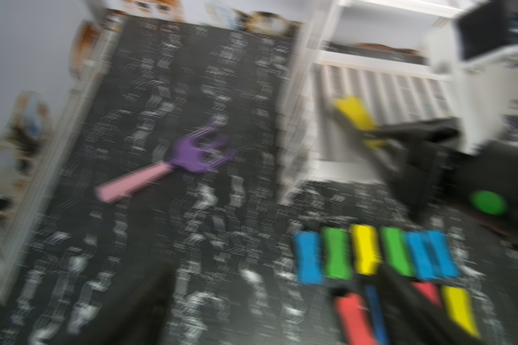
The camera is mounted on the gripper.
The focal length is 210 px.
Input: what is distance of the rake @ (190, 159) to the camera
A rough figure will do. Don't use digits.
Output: three hundred sixty-five millimetres
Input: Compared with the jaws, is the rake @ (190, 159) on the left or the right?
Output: left
